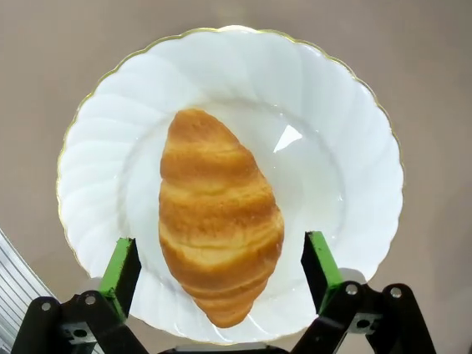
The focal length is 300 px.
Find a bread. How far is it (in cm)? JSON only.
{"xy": [220, 225], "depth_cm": 14.0}
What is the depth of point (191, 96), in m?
0.159
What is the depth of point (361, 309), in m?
0.084
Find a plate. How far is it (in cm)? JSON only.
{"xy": [313, 124], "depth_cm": 15.7}
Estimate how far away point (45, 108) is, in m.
0.176
